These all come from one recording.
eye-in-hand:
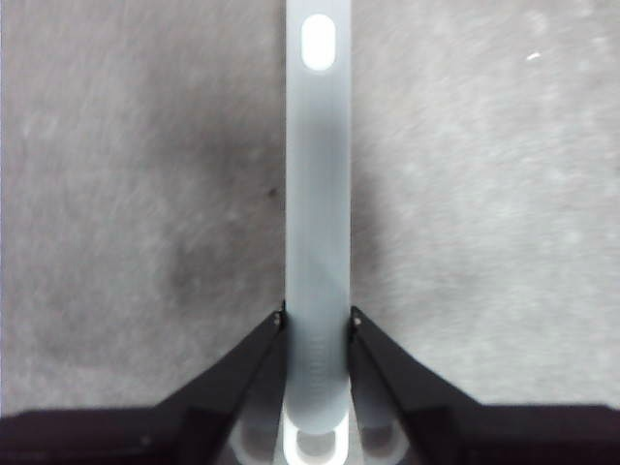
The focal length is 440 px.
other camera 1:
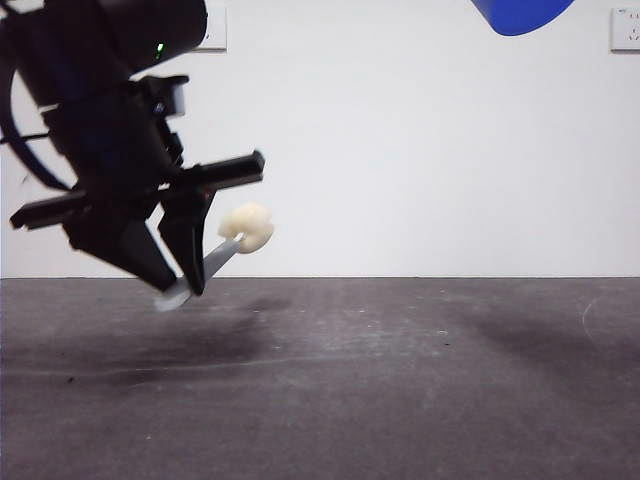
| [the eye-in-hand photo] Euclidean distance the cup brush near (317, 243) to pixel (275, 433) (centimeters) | 5.0 |
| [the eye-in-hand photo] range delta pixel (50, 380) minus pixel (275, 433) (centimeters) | 5.4 |
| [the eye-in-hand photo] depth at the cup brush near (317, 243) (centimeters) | 11.8 |
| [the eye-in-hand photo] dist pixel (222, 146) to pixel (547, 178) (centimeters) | 16.9 |
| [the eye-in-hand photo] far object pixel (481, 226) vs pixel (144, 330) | pixel (481, 226) |
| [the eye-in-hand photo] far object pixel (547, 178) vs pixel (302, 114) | pixel (547, 178) |
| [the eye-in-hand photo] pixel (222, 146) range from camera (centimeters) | 20.3 |
